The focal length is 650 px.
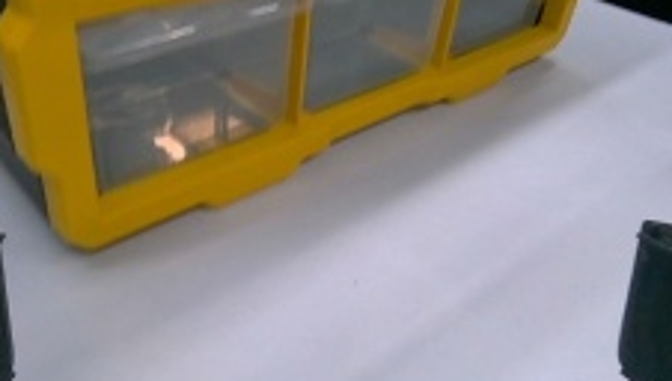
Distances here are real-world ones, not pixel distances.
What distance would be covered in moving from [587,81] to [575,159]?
0.110m

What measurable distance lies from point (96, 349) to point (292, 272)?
0.305ft

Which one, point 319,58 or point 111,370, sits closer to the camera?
point 111,370

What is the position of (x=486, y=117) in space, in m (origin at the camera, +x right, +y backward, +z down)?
(0.093, -0.428, -0.046)

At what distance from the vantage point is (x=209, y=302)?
0.885 ft

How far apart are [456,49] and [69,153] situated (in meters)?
0.277

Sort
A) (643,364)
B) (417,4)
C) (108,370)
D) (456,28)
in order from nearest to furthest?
(643,364) → (108,370) → (417,4) → (456,28)

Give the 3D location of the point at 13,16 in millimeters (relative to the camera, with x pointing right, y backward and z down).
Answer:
(-109, -207, -59)

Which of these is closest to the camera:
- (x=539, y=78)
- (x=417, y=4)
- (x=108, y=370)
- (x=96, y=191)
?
(x=108, y=370)

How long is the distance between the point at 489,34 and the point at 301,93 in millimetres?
181

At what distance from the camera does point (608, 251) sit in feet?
1.093

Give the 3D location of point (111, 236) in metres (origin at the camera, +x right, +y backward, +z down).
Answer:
(-0.100, -0.277, 0.021)

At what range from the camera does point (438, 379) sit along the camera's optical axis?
25.5 centimetres

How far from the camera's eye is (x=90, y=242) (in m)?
0.269

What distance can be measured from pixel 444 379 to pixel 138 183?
0.513ft

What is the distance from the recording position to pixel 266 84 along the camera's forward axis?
0.323 m

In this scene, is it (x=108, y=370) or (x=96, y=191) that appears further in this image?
(x=96, y=191)

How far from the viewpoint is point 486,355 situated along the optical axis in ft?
0.880

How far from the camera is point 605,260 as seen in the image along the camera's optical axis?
0.327 metres

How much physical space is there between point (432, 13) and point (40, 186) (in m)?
0.250

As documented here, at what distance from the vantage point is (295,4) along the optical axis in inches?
11.54

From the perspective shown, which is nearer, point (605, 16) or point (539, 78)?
point (539, 78)

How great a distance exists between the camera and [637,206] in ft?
1.201
